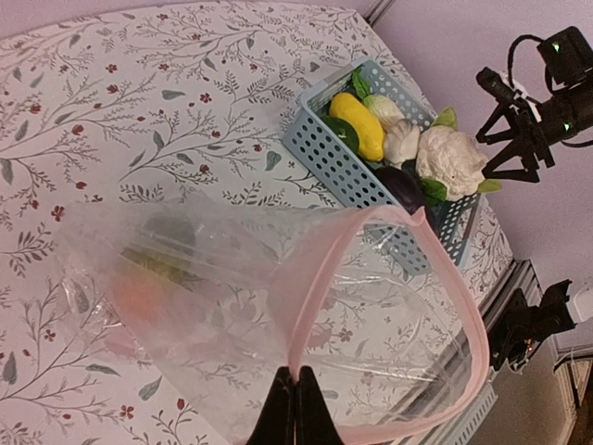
What's the distance to the surface at (x=498, y=386) from the camera position (centimeters)? Answer in JSON. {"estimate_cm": 43.3}
Report the depth value at the surface at (x=481, y=275). [centimeters] Answer in JSON. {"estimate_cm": 50.7}
Out of the surface at (x=369, y=19) and the surface at (x=211, y=133), which is closer in? Answer in JSON. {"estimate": "surface at (x=211, y=133)"}
Which sits closer to the camera, the surface at (x=511, y=273) or the surface at (x=284, y=191), in this frame? Answer in JSON. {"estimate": "surface at (x=284, y=191)"}
What's the camera depth reading for the surface at (x=460, y=122) (centimeters)? Answer in JSON. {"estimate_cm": 65.2}
I'd like to know the distance between the surface at (x=511, y=273) and the surface at (x=211, y=133). [centimeters] Answer in JSON. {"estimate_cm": 64.2}
Measure the straight-line distance from the surface at (x=284, y=191) to the surface at (x=498, y=386). [centimeters] Answer in JSON. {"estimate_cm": 50.9}
